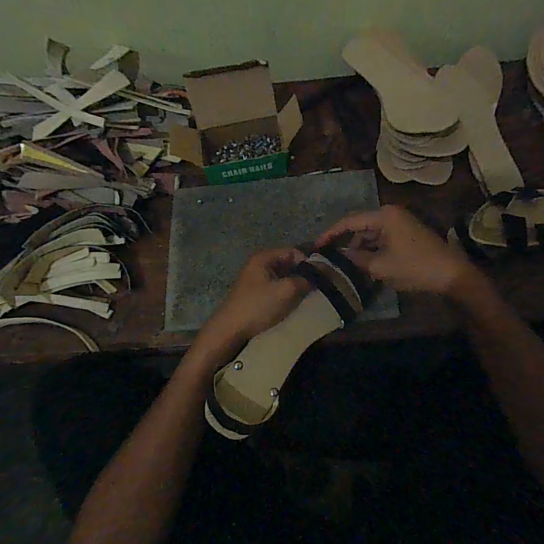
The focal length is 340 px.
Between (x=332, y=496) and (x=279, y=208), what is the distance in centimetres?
35.8

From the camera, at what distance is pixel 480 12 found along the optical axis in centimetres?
49.2

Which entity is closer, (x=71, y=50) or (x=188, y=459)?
(x=188, y=459)

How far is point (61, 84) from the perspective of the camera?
523mm

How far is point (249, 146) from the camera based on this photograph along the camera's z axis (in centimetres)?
52.1

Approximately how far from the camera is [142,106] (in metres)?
0.535

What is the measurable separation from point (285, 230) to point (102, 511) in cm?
35.1

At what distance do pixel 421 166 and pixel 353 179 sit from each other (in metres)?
0.092

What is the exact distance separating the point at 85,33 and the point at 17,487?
23.79 inches

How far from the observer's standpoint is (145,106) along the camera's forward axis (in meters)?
0.539

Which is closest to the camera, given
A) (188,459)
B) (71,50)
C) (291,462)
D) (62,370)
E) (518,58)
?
(188,459)

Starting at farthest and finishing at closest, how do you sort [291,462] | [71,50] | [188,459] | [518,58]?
[71,50]
[518,58]
[291,462]
[188,459]

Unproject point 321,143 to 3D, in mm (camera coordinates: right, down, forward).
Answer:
(79, -200, 530)

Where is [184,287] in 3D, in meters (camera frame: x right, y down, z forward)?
(-0.113, 0.021, 0.448)

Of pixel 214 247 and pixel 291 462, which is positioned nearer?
pixel 291 462

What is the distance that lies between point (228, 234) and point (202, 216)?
0.160ft

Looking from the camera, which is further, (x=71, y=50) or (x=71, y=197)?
(x=71, y=50)

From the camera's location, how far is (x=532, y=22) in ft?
1.514

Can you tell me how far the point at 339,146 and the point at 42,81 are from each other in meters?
0.452

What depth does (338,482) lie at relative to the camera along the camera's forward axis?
1.147ft

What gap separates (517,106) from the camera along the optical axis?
50.4 centimetres

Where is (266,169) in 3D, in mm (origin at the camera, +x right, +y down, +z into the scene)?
(-7, -150, 505)

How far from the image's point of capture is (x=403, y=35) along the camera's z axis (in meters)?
0.531
